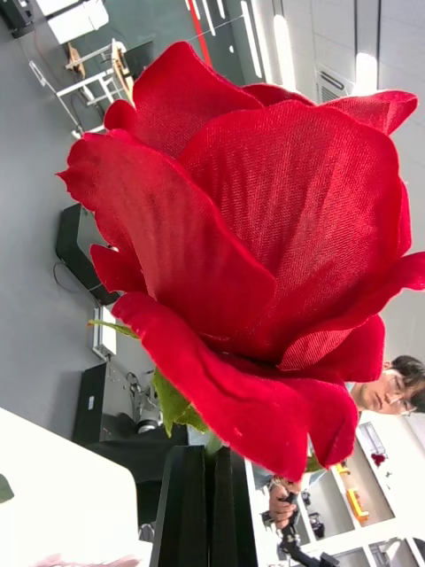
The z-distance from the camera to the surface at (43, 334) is 203.4 cm.
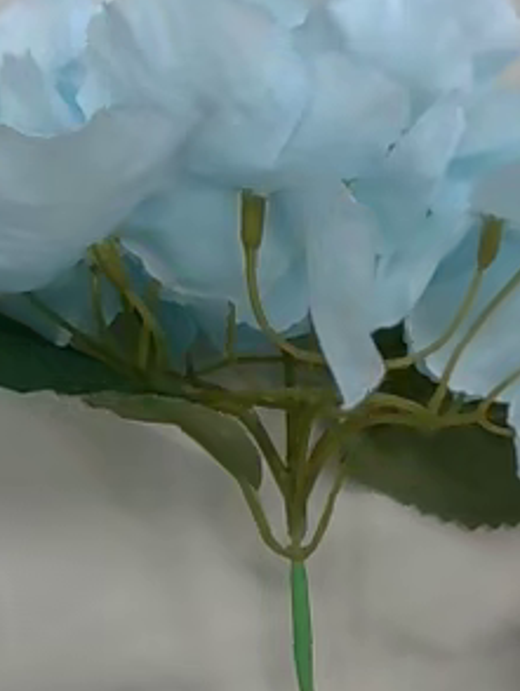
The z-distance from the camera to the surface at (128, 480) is 22.4 cm.
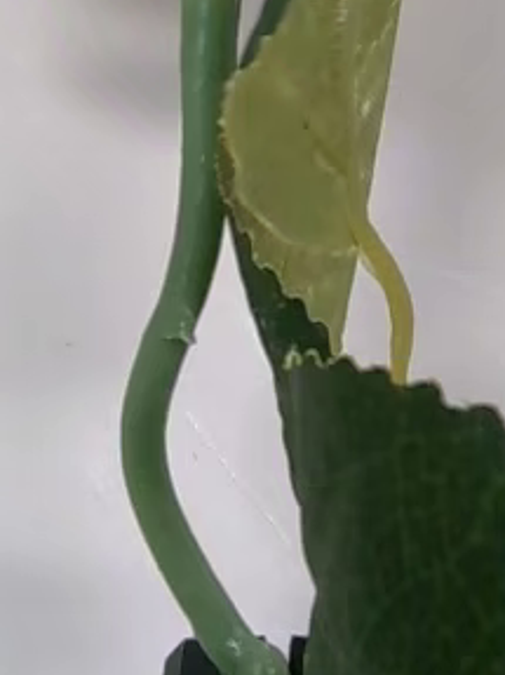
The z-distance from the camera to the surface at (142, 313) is 14.1 cm.
